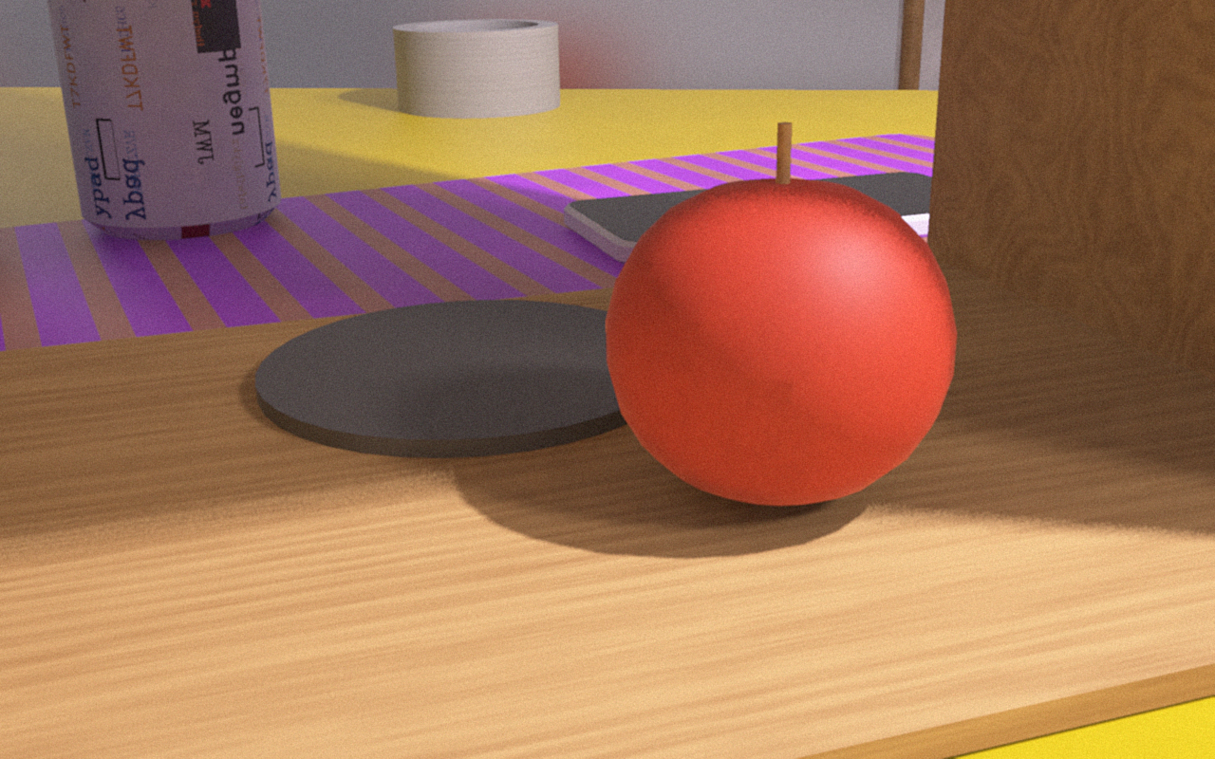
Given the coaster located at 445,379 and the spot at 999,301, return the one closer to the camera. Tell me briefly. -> The coaster located at 445,379, by the look of it.
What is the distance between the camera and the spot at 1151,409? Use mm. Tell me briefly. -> Estimated at 268 millimetres.
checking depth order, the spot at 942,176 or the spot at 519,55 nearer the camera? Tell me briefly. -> The spot at 942,176, by the look of it.
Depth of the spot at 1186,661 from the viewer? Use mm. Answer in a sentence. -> I'd estimate 178 millimetres.
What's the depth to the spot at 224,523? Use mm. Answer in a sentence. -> That's 223 millimetres.
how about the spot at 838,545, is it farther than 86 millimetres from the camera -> Yes.
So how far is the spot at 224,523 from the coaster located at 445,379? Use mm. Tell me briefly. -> ~70 millimetres
